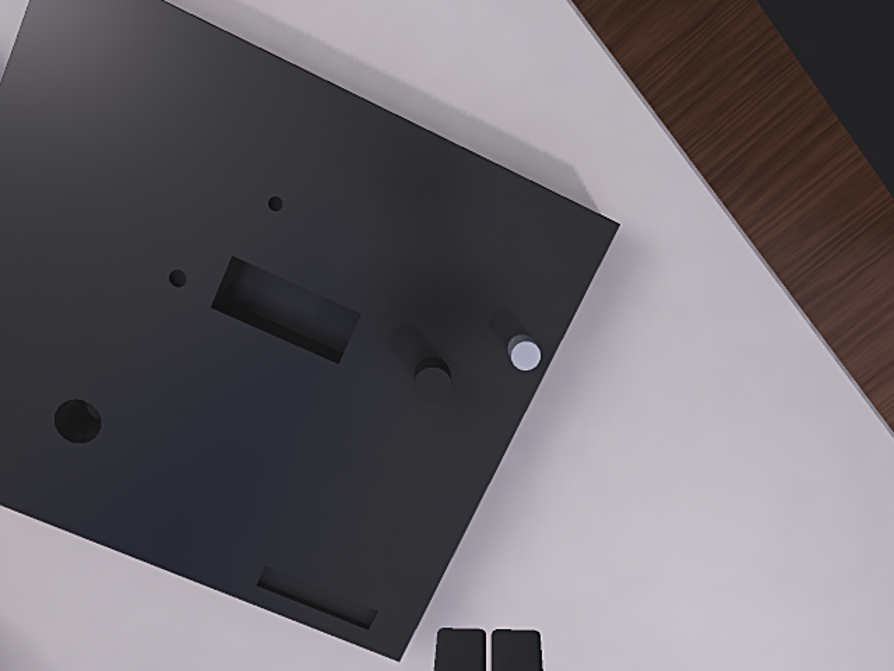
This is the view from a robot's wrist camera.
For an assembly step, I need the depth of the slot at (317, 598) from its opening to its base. 3 mm.
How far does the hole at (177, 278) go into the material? 5 mm.
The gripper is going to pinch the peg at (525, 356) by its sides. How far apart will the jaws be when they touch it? 10 mm.
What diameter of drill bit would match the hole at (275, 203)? 5 mm.
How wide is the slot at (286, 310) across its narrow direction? 20 mm.
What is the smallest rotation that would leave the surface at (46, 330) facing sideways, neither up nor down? 90 deg.
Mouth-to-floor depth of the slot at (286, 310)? 18 mm.
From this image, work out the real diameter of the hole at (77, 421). 17 mm.
